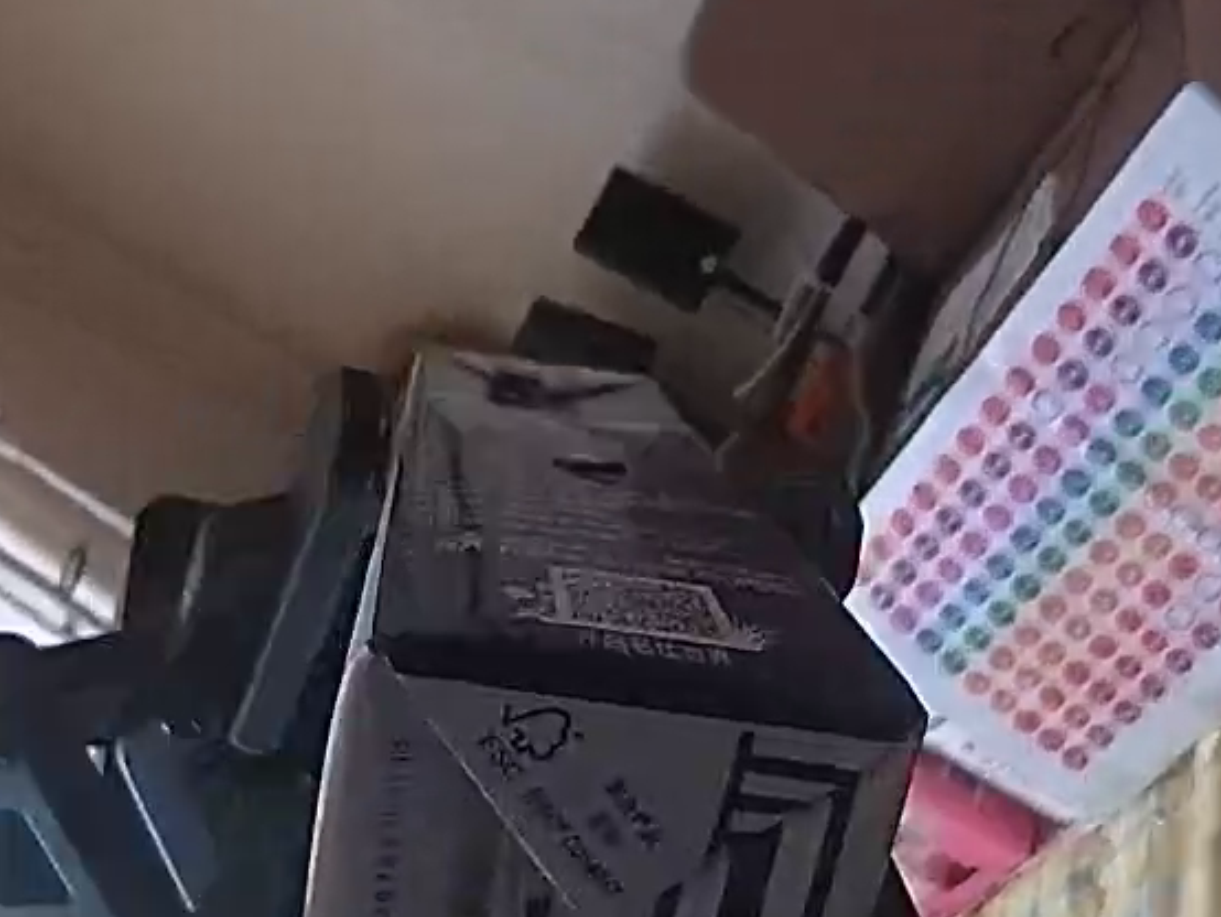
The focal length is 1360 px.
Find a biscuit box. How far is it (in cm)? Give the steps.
Pixel: (618, 746)
Endpoints: (324, 778), (881, 885)
Size in pixels = √((881 − 324)² + (885 − 778)²) = 567 px
Real size ≈ 3.8 cm
Depth = focal length × real size ÷ size in pixels = 1360 × 3.8 ÷ 567 = 9.1 cm
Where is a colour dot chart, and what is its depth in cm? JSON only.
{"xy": [1096, 547], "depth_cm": 47.5}
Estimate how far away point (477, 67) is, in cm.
221.6
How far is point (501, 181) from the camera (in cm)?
230.3
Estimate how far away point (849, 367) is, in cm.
173.7
